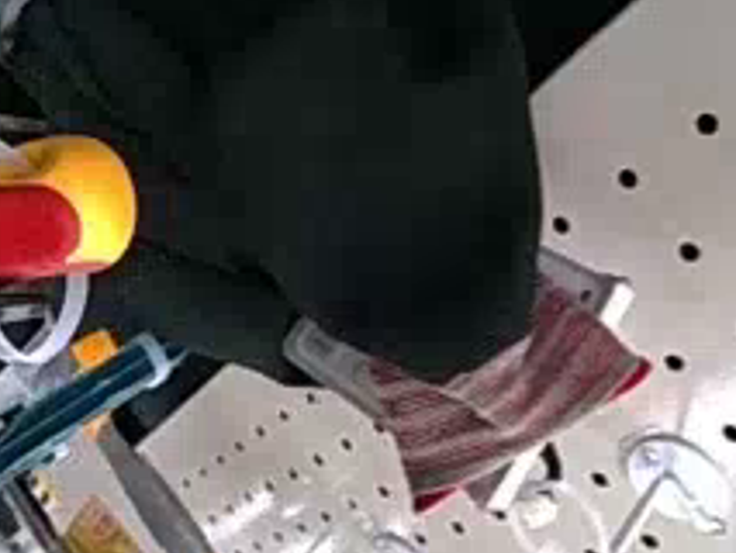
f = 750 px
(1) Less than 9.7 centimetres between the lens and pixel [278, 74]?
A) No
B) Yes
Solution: A
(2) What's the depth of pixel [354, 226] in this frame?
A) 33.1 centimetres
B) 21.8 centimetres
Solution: B
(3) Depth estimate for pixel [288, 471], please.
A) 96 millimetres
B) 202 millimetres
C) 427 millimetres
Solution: C
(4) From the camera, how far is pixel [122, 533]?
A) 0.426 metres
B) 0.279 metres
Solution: A
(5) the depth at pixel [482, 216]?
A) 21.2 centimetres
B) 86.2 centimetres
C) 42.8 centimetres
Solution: A
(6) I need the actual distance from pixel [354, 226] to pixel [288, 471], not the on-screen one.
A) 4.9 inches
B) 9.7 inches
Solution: B
